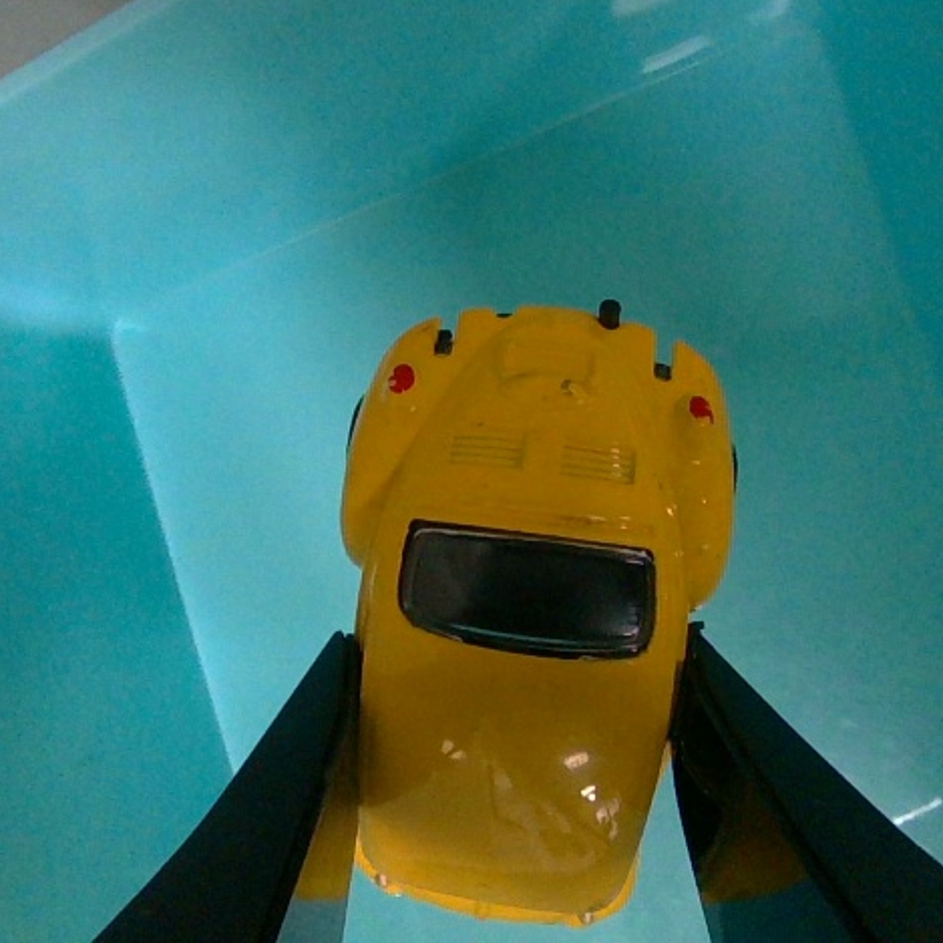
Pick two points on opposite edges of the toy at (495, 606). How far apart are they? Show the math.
Real size ≈ 3.4 cm
Edges: (359, 596), (686, 621)
Size in pixels = √((686 − 359)² + (621 − 596)²) = 328 px
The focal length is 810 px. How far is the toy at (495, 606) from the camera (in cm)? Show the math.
Distance = focal length × real size / size in pixels = 810 × 3.4 / 328 = 8.4 cm
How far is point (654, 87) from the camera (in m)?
0.205
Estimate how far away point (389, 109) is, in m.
0.185
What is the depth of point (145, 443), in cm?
25.4
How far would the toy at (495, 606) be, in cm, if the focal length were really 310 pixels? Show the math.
Distance = focal length × real size / size in pixels = 310 × 3.4 / 328 = 3.2 cm
